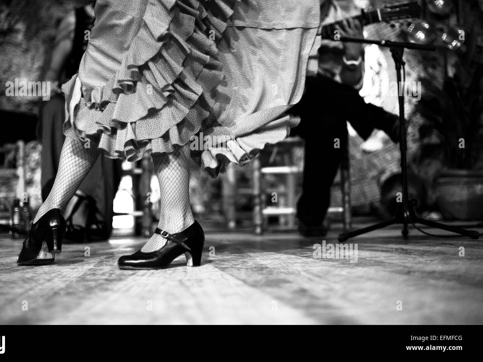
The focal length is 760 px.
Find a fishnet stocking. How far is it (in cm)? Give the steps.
Pixel: (172, 194)
Opposite edges: (162, 246), (178, 146)
Size in the image = √((178 − 162)² + (246 − 146)²) = 101 px
True size ≈ 29.3 cm
Distance = focal length × true size / size in the image = 760 × 29.3 / 101 = 220.5 cm
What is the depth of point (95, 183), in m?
3.169
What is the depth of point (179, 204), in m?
2.181
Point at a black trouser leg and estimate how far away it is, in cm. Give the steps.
Pixel: (319, 149)
Opposite edges: (313, 225), (322, 84)
Size in the image = √((322 − 313)² + (225 − 84)²) = 141 px
True size ≈ 59.2 cm
Distance = focal length × true size / size in the image = 760 × 59.2 / 141 = 319.1 cm
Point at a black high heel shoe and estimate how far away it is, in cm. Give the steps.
Pixel: (169, 250)
Opposite edges: (120, 268), (204, 239)
Size in the image = √((204 − 120)² + (268 − 239)²) = 89 px
True size ≈ 25.4 cm
Distance = focal length × true size / size in the image = 760 × 25.4 / 89 = 216.9 cm
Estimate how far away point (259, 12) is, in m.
2.411
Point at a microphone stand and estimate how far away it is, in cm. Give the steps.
Pixel: (405, 205)
Opposite edges: (390, 41), (407, 238)
Size in the image = √((407 − 390)² + (238 − 41)²) = 198 px
True size ≈ 72.9 cm
Distance = focal length × true size / size in the image = 760 × 72.9 / 198 = 279.8 cm
